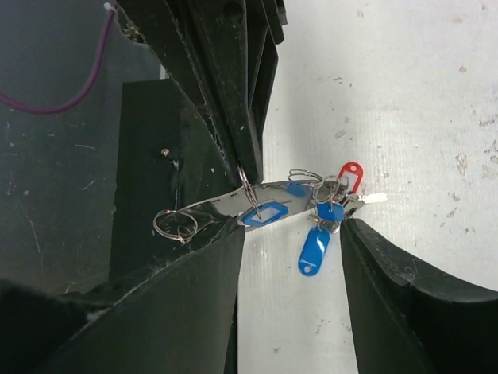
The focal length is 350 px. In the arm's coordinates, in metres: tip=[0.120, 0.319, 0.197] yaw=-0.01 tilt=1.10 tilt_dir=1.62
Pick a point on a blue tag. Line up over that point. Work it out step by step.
Blue tag: pixel (317, 242)
Going straight down, the gripper lands at: (317, 244)
Offset right in the picture: about 0.001 m
Offset up in the picture: about 0.002 m
Picture right, in the arm's axes = (cos(yaw), sin(yaw)) = (cos(-0.01), sin(-0.01)) = (1.000, -0.010)
Picture up, in the arm's axes = (-sin(yaw), cos(yaw)) = (0.010, 1.000)
Move = offset right * picture right + offset up * picture up = 0.001 * (1.000, -0.010) + 0.002 * (0.010, 1.000) = (0.001, 0.002) m
Target = tip + move = (0.120, 0.319) + (0.001, 0.002) = (0.121, 0.321) m
Length of the move = sqrt(0.001^2 + 0.002^2) = 0.002 m
Lined up to begin with (within 0.02 m)? 0.002 < 0.02, so yes
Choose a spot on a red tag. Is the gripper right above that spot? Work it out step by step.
Red tag: pixel (352, 171)
Going straight down, the gripper lands at: (317, 244)
Offset right in the picture: about 0.036 m
Offset up in the picture: about 0.072 m
Picture right, in the arm's axes = (cos(yaw), sin(yaw)) = (cos(-0.01), sin(-0.01)) = (1.000, -0.010)
Picture up, in the arm's axes = (-sin(yaw), cos(yaw)) = (0.010, 1.000)
Move = offset right * picture right + offset up * picture up = 0.036 * (1.000, -0.010) + 0.072 * (0.010, 1.000) = (0.037, 0.072) m
Target = tip + move = (0.120, 0.319) + (0.037, 0.072) = (0.157, 0.391) m
Length of the move = sqrt(0.037^2 + 0.072^2) = 0.081 m
Lined up (within 0.02 m)? 0.081 >= 0.02, so no
